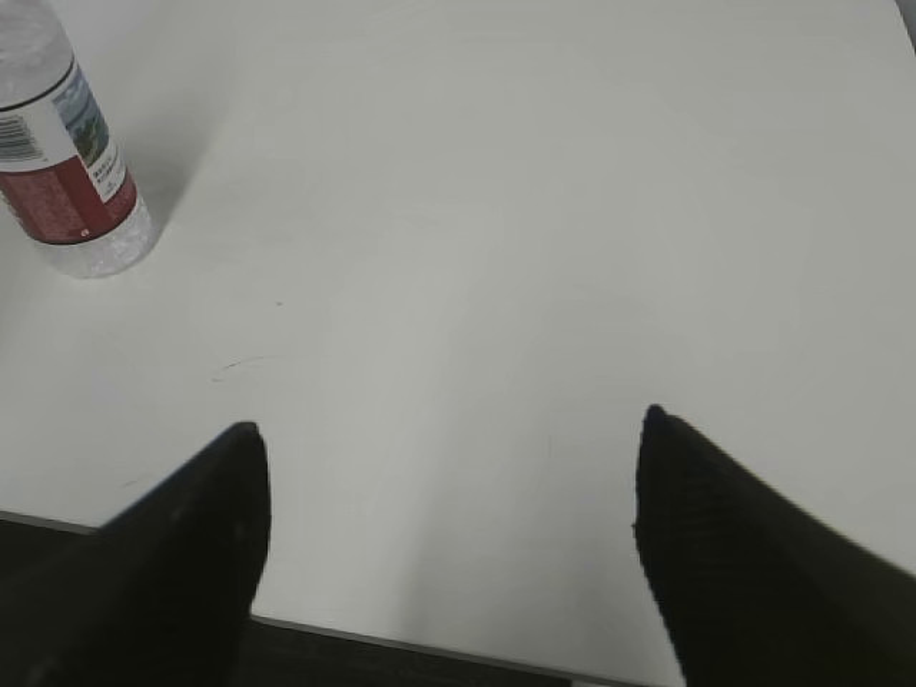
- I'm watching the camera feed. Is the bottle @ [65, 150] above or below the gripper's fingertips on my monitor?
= above
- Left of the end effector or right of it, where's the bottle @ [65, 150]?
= left
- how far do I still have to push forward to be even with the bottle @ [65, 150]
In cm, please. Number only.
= 25.3
